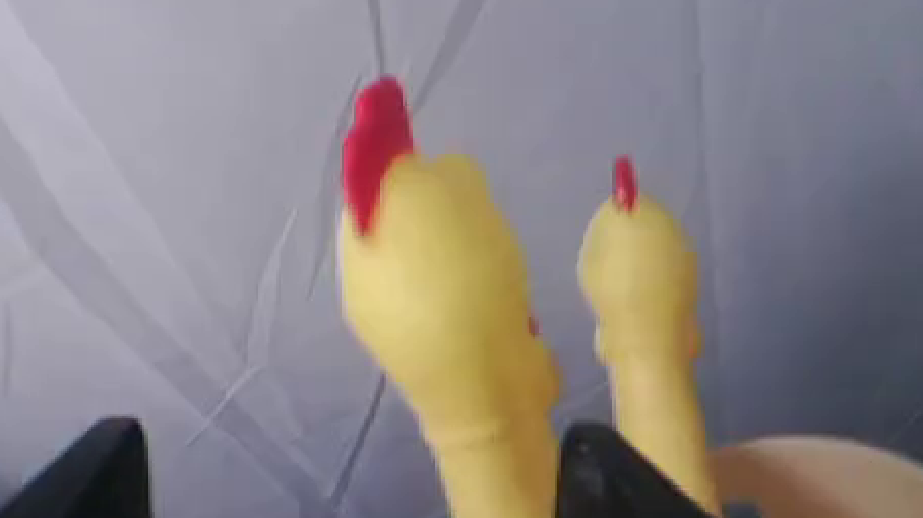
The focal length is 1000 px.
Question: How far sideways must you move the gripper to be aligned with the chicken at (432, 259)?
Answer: 0.5 in right

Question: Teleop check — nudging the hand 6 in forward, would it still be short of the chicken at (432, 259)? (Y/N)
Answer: N

